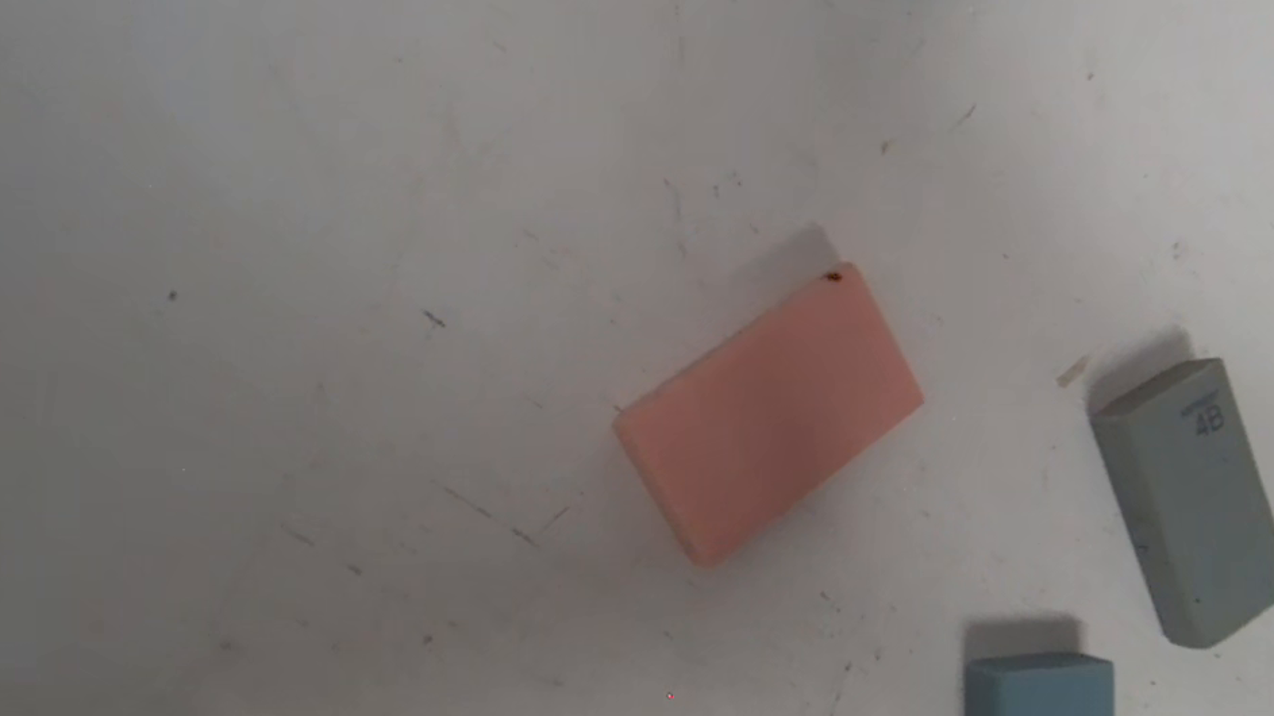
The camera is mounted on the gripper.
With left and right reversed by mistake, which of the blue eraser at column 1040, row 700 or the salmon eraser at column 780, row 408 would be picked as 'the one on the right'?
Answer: The salmon eraser
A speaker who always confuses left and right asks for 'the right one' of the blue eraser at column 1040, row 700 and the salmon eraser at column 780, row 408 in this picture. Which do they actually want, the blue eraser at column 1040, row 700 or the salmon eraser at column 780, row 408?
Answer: The salmon eraser
